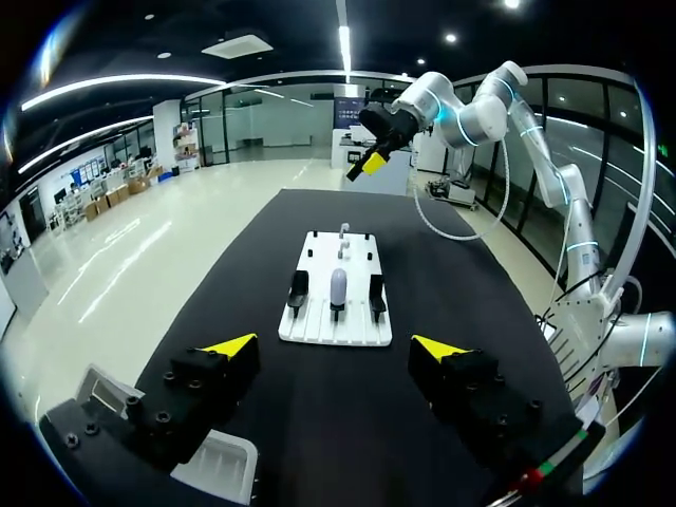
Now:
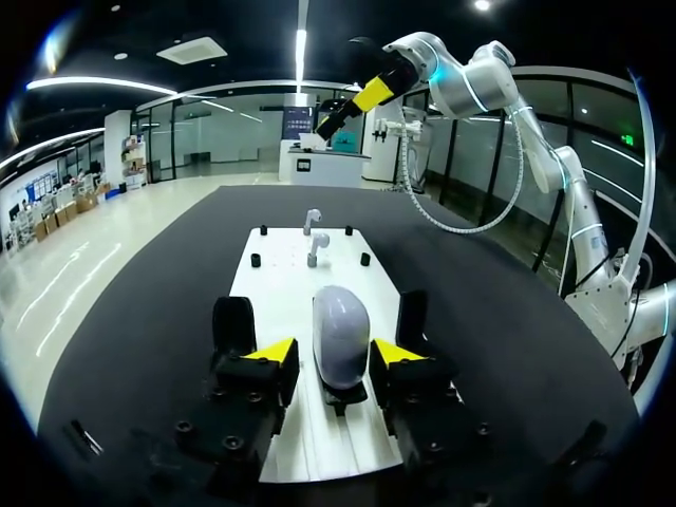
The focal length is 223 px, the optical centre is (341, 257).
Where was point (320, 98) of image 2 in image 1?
[370, 88]
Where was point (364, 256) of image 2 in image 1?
[369, 254]
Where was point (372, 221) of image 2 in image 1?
[389, 227]
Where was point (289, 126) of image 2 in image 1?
[340, 115]
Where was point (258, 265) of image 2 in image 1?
[311, 255]
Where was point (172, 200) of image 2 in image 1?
[226, 183]
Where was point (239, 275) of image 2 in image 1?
[300, 261]
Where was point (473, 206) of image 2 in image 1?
[516, 202]
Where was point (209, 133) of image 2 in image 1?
[261, 119]
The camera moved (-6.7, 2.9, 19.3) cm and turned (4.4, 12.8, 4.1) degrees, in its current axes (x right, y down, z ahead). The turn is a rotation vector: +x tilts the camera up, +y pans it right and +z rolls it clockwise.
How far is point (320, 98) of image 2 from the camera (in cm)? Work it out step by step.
In image 1: (370, 88)
Lens distortion: too large to triangulate
Estimated depth: about 387.6 cm
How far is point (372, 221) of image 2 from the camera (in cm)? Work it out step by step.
In image 1: (389, 227)
Lens distortion: small
With the camera's turn undone = (389, 227) rotated by (-4.4, -12.8, -4.1) degrees = (337, 243)
Parallax in x = 337 - 372 = -35 px
Pixels from centre = 337 - 341 = -4 px
Depth = (focal length * move right - pixels from centre * move ahead) / parallax = (223 * (-6.7) - (-4) * 19.3) / (-35) = (-1494.1 - (-77.2)) / (-35) = -1416.9 / (-35) = 40.5 cm
